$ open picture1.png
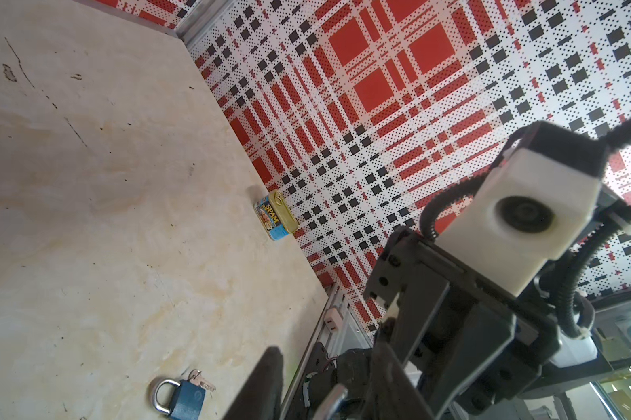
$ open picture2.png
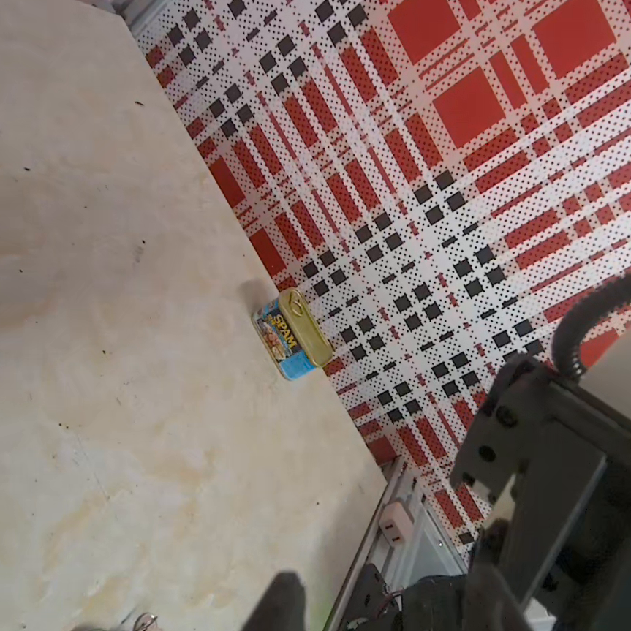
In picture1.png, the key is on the left.
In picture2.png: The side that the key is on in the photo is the left.
